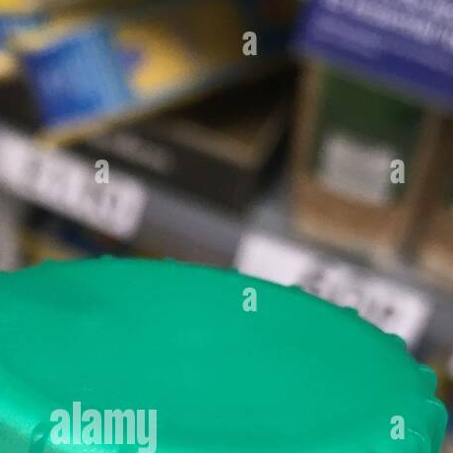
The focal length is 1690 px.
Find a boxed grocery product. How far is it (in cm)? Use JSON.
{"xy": [142, 57], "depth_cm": 81.9}
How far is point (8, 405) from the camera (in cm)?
45.0
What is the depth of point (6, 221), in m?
0.950
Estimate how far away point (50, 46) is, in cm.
81.7
